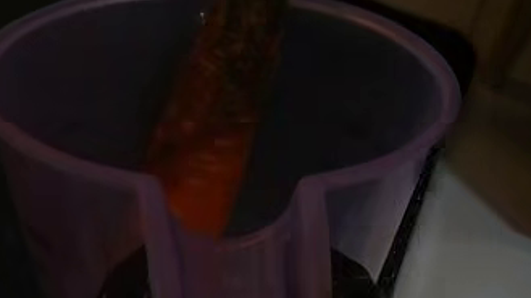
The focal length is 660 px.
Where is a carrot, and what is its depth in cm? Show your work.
Pixel: (199, 147)
Edge pixels: (192, 47), (273, 70)
Span in the image = sqrt((273 - 192)^2 + (70 - 47)^2) = 84 px
Physical span ≈ 2.2 cm
Distance from the camera = focal length * physical span / span in the image = 660 * 2.2 / 84 = 17.3 cm
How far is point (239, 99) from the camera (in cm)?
16.5
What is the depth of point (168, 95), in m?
0.190
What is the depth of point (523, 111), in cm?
80.5
